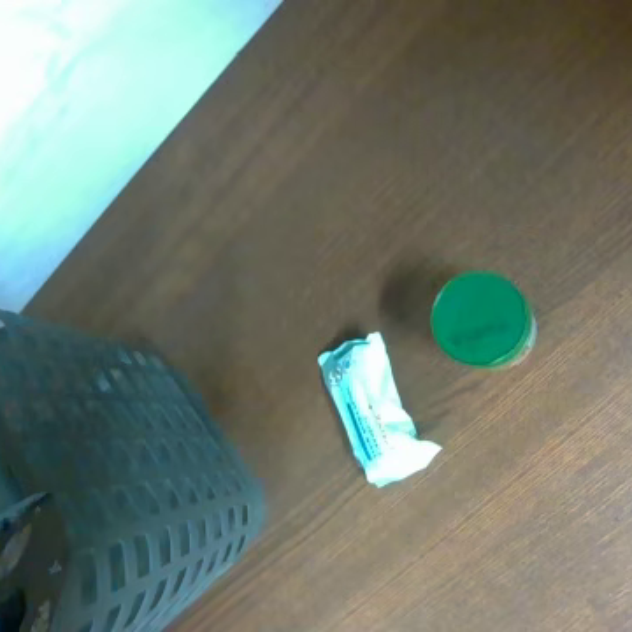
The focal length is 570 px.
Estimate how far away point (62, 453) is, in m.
0.327
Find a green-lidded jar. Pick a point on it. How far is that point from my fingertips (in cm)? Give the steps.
Where the fingertips would meet: pixel (364, 523), depth: about 9.5 cm
Green-lidded jar: pixel (485, 325), depth: about 39.0 cm
Ahead = object depth - fingertip depth = 39.0 - 9.5 = 29.5 cm
Right of the fingertips: about 8.2 cm
Down from the fingertips: about -2.7 cm
Distance = sqrt(ahead^2 + right^2 + down^2) = sqrt(29.5^2 + 8.2^2 + (-2.7)^2) = 30.7 cm
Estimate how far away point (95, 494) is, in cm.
32.4
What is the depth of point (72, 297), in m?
0.640
